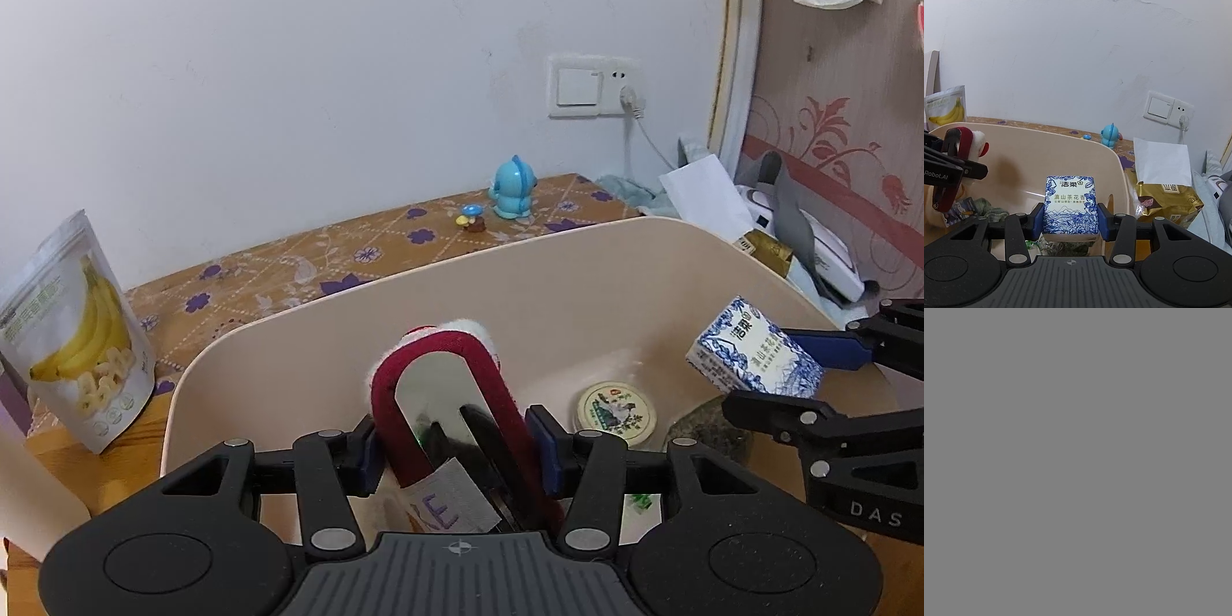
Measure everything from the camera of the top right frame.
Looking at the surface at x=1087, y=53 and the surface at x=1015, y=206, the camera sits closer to the surface at x=1015, y=206.
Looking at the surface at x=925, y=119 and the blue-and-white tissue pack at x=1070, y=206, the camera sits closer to the blue-and-white tissue pack at x=1070, y=206.
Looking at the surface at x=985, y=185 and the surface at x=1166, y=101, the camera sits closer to the surface at x=985, y=185.
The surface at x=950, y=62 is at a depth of forty-nine centimetres.
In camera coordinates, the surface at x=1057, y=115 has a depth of fifty-seven centimetres.
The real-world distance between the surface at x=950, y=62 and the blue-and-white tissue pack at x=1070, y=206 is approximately seventy-two centimetres.
